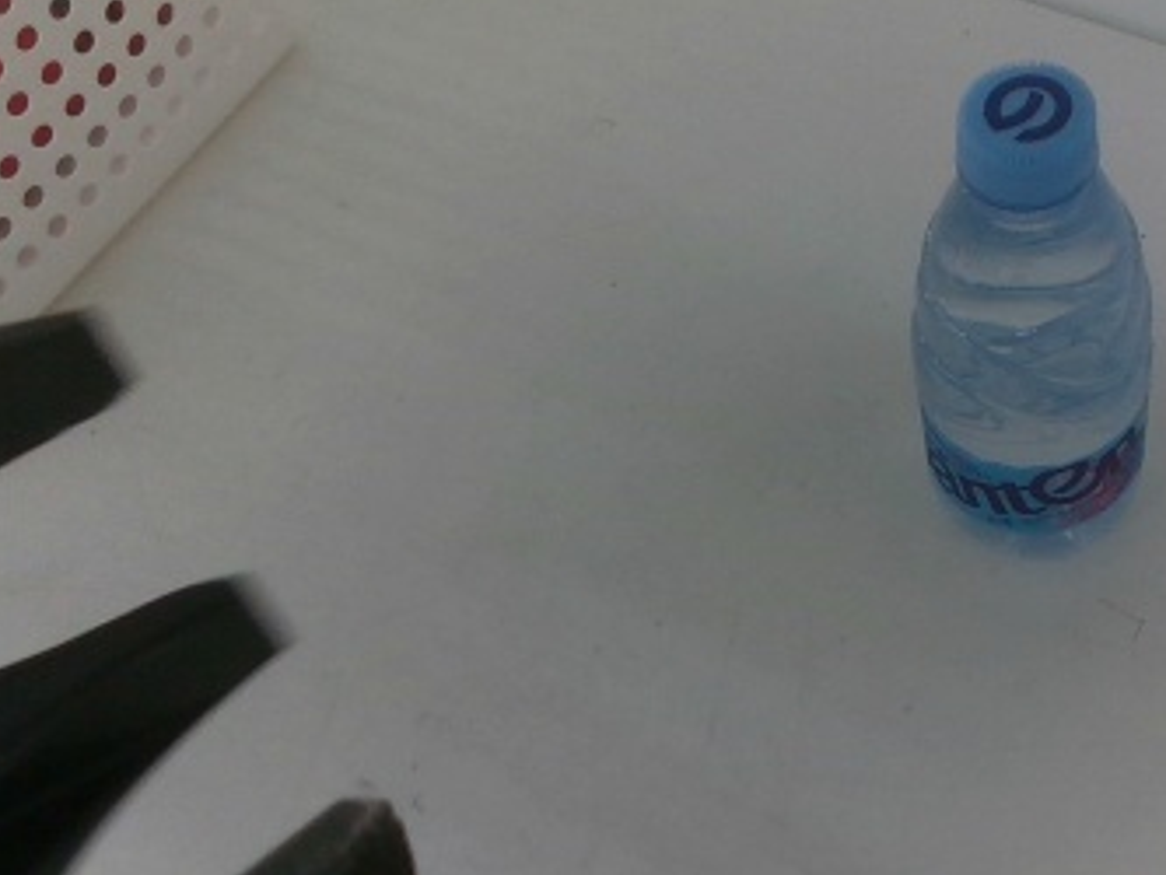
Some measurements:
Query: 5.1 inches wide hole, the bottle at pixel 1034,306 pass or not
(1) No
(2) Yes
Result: (2) Yes
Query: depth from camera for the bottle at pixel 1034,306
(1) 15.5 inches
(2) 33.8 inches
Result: (1) 15.5 inches
